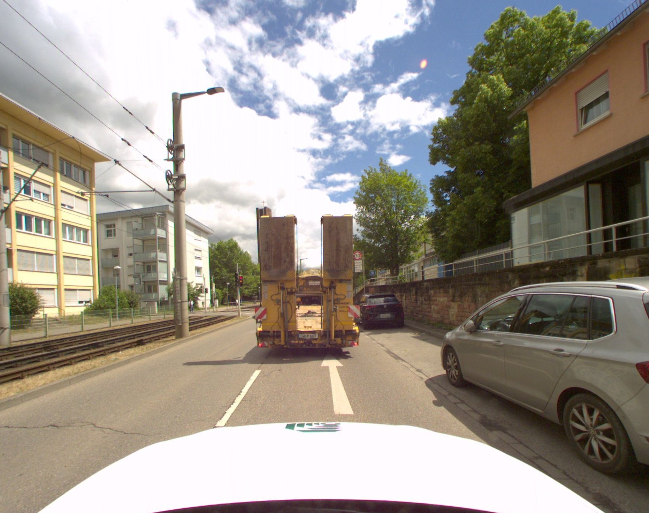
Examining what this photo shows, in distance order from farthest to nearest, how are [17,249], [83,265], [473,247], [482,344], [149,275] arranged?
[149,275]
[83,265]
[17,249]
[473,247]
[482,344]

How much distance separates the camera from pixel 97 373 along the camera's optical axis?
640cm

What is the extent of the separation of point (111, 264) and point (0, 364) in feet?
145

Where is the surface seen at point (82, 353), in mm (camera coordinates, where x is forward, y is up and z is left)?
(10472, -3146, 8024)

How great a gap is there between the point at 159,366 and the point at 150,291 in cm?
4373

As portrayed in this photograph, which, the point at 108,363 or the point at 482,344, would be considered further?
the point at 108,363

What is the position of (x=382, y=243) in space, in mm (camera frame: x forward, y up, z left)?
(25181, 857, -4126)

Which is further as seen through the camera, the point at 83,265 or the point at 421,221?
the point at 83,265

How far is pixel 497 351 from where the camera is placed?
4.12 m

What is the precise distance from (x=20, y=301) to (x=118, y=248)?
31.7 metres

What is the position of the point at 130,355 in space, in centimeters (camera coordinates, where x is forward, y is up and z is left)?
(852, -259, 520)

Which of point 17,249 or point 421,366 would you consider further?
point 17,249

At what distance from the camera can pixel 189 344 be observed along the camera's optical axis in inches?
407

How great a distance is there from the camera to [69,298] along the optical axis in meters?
26.4

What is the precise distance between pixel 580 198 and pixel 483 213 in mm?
4619

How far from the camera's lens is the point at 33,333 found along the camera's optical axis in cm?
1697

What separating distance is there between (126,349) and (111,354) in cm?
162

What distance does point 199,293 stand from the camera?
4417cm

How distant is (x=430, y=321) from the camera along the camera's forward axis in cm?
1393

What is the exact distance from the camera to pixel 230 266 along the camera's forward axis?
67740mm

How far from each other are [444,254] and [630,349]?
16198 millimetres

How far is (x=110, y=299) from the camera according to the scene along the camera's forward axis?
25.6 meters

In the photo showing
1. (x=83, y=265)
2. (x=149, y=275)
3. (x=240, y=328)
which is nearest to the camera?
(x=240, y=328)
